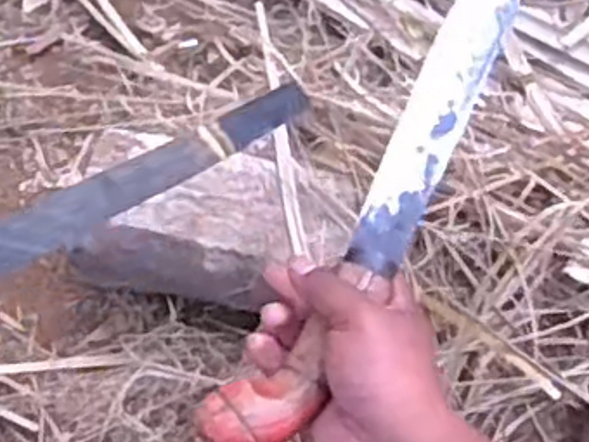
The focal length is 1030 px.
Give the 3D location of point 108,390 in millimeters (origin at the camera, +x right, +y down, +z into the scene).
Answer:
(-159, 146, 894)

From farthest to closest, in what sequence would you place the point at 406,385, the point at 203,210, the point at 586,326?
the point at 586,326
the point at 203,210
the point at 406,385

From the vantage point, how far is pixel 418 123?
0.626 metres

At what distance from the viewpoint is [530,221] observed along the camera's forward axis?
893 millimetres

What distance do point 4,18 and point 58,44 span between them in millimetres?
67

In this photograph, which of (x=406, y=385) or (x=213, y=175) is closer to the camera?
(x=406, y=385)

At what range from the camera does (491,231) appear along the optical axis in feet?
2.856

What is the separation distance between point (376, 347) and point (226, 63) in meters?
0.535

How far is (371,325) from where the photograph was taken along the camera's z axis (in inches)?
21.08

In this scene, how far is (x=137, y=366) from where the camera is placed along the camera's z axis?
0.898 meters

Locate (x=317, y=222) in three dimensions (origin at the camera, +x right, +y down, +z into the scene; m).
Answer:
(0.019, 0.002, 0.828)

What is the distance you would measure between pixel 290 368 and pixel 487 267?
345 mm

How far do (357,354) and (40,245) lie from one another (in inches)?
6.71

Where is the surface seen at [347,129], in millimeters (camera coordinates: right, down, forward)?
(46, -80, 899)

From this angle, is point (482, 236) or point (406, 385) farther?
point (482, 236)

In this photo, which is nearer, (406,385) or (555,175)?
(406,385)

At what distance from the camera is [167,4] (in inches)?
40.74

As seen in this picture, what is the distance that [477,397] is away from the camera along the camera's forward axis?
88.9 centimetres

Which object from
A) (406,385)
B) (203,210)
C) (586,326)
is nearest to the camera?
(406,385)

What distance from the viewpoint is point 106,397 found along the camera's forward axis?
0.895 meters

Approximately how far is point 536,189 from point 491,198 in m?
0.054

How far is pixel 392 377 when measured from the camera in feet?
1.702

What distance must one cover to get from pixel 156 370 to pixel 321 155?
0.755 feet
